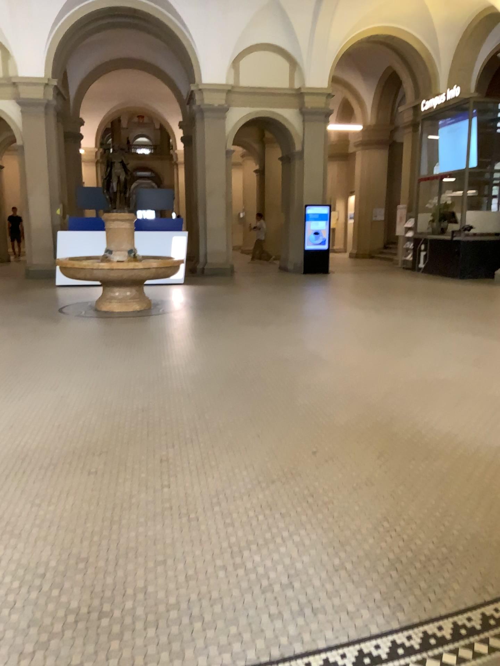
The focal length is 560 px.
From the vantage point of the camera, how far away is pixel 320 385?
4.68 m

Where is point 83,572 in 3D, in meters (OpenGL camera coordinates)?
(-0.67, -0.96, -2.21)

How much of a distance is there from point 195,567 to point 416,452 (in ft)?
5.41

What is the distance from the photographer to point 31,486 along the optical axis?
9.52 feet

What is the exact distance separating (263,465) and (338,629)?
1.33 meters

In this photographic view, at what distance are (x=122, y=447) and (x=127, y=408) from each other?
74 centimetres

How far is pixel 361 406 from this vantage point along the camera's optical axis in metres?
4.18

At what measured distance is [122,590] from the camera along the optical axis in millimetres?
2102

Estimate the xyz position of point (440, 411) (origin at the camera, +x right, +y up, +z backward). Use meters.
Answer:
(1.38, -0.59, -4.07)

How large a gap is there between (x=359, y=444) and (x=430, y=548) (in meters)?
1.12

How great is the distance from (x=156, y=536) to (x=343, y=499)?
94cm

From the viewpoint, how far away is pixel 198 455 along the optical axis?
10.9 ft

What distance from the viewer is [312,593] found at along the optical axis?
6.87ft

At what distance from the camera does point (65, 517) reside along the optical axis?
103 inches

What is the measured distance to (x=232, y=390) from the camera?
4551 mm

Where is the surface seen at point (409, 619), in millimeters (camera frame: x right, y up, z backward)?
(553, -1010, -1947)

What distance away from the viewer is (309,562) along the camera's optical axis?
2.28 m
